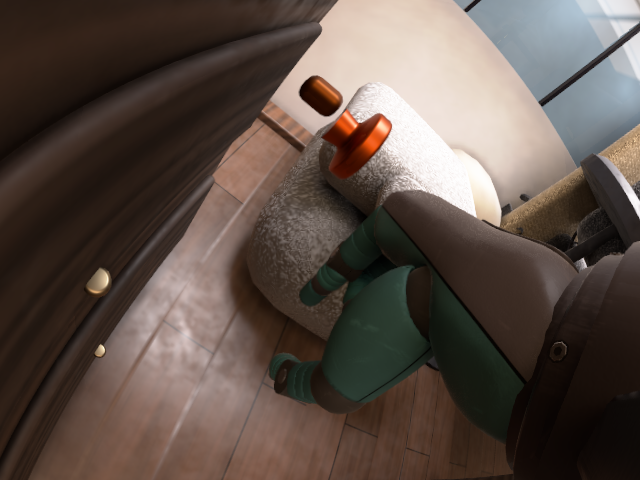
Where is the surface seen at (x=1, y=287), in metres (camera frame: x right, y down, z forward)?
(-0.107, 0.016, 0.067)

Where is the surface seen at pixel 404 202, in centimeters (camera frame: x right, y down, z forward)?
(3.1, -1.4, 11.2)

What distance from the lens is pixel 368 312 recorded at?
85mm

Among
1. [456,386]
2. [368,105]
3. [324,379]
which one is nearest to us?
[456,386]

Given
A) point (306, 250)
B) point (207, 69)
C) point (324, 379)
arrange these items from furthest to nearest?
point (306, 250), point (207, 69), point (324, 379)

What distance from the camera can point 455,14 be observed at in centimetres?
87.6

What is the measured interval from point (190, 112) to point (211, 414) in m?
0.664

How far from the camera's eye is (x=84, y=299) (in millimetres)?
178

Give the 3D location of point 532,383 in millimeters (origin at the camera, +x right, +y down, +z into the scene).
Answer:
(38, 26, 44)

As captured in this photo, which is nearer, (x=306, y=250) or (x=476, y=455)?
(x=306, y=250)

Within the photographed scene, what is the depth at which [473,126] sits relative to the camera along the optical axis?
1.146 metres

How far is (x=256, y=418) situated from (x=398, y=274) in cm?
72.8

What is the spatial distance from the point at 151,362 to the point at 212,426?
0.635 ft

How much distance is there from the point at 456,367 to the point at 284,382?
0.280 ft

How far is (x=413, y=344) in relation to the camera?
7.8 centimetres

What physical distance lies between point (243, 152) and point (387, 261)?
3.333 feet

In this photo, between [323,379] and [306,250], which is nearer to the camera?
[323,379]

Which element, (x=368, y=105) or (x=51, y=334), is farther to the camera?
(x=368, y=105)

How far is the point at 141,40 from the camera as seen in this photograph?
88 mm

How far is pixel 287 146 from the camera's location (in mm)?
1243

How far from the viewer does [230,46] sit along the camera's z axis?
153 mm

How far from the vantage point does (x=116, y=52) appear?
0.081m

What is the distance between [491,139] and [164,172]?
4.340 ft
